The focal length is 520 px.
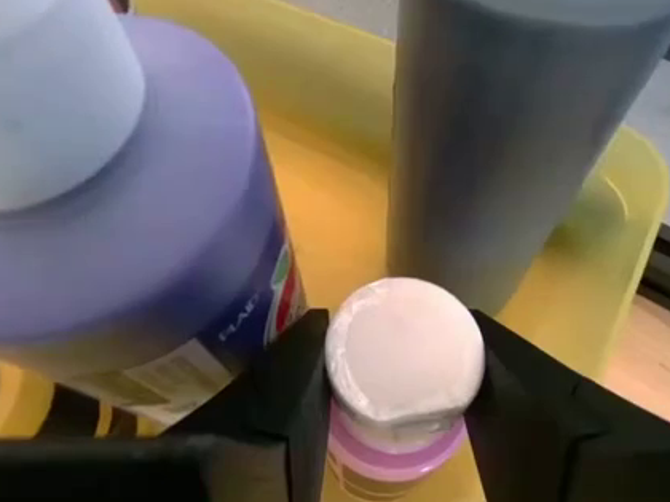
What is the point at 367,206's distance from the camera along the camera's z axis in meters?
0.215

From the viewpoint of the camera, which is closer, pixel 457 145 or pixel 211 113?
pixel 211 113

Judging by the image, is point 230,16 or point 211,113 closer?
point 211,113

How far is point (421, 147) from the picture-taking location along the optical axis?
11.1cm

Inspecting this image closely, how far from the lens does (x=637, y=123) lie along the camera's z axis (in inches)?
49.79

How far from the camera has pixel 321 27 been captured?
17.5 cm

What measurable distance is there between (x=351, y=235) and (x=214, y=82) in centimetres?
14.7

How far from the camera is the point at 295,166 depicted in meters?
0.226

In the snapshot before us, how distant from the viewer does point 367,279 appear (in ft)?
0.658

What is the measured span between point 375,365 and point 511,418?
0.022 metres

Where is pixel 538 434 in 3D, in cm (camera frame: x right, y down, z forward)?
(2.7, 2.4, 6.8)

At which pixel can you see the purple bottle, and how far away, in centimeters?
(82,217), 5.7 centimeters

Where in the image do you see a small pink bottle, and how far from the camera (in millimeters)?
(401, 378), 83 millimeters

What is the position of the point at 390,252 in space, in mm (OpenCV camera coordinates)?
(20, 1, 183)

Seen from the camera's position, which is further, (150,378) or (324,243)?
(324,243)

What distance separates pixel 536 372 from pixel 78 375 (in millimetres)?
63

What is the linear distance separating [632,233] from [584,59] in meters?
0.087

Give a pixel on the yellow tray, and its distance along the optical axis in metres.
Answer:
(544,305), 0.188 metres

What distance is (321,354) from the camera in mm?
84

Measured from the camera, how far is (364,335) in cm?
8.6
